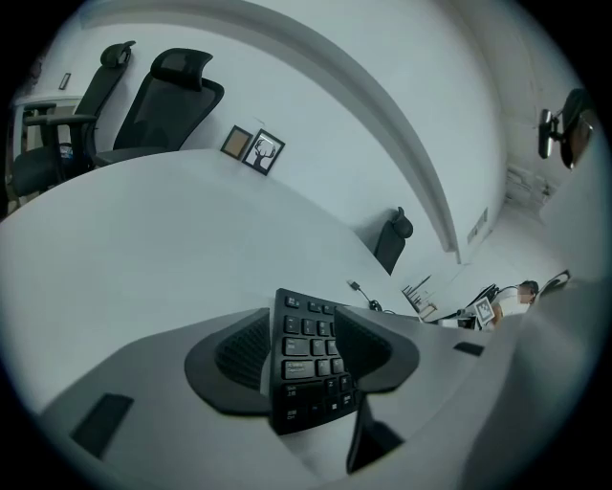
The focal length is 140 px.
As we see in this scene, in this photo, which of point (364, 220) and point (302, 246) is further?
point (364, 220)

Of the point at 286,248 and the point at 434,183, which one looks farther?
the point at 434,183

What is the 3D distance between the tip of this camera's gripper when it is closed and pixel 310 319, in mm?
35

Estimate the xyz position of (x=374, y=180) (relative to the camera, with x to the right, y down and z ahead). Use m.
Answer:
(0.455, -0.415, 0.852)

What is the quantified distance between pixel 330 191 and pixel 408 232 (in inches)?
29.32

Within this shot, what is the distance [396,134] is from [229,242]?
108.1 centimetres

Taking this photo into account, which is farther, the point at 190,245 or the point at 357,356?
the point at 190,245

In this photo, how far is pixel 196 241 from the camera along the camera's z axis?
0.154 m

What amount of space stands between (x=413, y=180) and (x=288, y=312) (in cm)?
125.0

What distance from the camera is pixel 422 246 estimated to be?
4.374 feet

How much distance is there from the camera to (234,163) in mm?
565

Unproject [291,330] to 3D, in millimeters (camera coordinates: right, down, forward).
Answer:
(-12, 77, 116)

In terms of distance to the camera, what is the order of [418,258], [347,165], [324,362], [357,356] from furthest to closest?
[418,258] > [347,165] > [324,362] > [357,356]

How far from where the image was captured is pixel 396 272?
1.484m

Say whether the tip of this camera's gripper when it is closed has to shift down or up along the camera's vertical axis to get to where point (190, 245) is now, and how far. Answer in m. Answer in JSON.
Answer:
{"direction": "up", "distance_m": 0.051}

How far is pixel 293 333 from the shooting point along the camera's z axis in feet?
0.381

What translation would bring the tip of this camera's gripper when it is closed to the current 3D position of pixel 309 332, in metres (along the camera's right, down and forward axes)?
(-0.004, 0.031, 0.014)

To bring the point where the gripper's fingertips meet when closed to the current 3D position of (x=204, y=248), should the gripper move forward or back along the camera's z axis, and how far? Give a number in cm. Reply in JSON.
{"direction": "forward", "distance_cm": 4.5}

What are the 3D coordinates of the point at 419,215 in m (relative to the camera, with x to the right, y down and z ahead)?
(1.026, -0.249, 1.089)

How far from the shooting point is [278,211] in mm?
408

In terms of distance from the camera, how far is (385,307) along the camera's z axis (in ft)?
1.144

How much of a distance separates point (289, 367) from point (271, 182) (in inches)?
27.65

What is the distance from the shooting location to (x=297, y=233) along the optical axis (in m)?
0.376

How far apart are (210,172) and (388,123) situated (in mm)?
976

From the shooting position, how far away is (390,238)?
974 mm

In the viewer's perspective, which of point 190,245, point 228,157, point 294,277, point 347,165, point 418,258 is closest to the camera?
point 190,245

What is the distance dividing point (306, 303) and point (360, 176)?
902 mm
